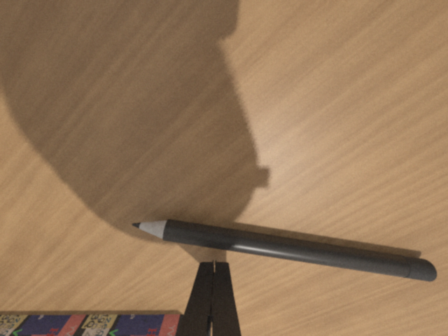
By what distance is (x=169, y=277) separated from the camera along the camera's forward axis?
0.356 ft

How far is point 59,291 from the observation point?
0.12 metres

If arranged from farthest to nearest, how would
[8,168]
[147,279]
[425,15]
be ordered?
[147,279], [8,168], [425,15]

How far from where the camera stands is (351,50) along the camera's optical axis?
0.201 feet

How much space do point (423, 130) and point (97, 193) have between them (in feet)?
0.46

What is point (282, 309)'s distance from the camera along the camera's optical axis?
0.12 metres

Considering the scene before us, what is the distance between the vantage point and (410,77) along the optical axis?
64 millimetres

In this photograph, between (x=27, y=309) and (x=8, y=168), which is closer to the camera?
(x=8, y=168)

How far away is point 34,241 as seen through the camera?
0.333ft

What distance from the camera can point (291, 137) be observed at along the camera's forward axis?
0.07 meters

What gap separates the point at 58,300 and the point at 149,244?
0.287 feet

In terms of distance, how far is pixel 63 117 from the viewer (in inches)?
2.91

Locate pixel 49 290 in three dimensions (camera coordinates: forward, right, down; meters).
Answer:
(0.118, -0.112, 0.079)

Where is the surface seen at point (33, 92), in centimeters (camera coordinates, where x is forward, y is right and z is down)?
(7.1, -7.4, -2.9)
